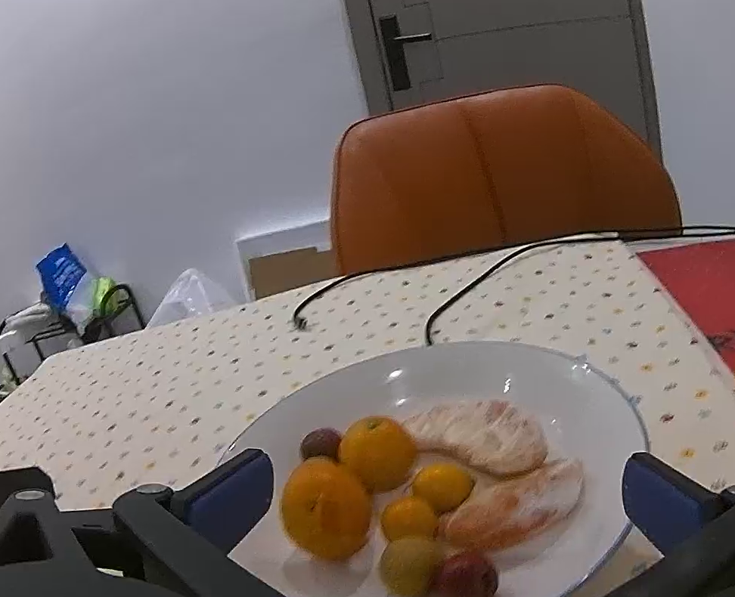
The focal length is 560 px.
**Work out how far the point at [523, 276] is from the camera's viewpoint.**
approximately 49.9 cm

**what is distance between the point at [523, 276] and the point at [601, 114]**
approximately 37.4 cm

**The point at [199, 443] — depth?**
approximately 38.2 cm

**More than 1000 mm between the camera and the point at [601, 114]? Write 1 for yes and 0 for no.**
0

